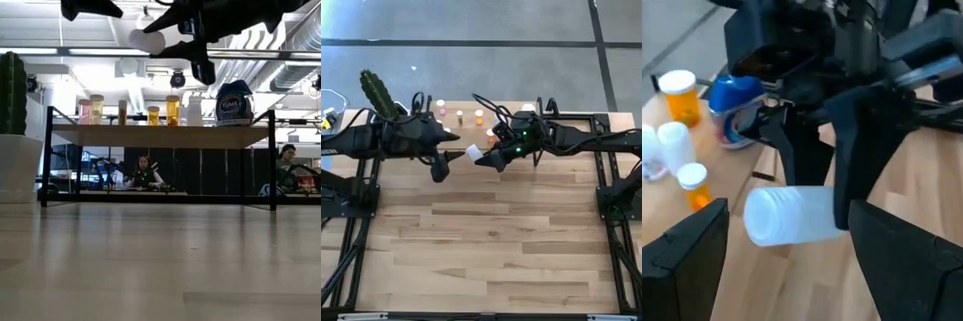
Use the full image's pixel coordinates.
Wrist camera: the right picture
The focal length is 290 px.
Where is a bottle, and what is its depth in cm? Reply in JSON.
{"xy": [789, 214], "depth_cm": 17.1}
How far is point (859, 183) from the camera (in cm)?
18.9
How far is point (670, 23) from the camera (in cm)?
304.4
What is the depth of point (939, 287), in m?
0.062
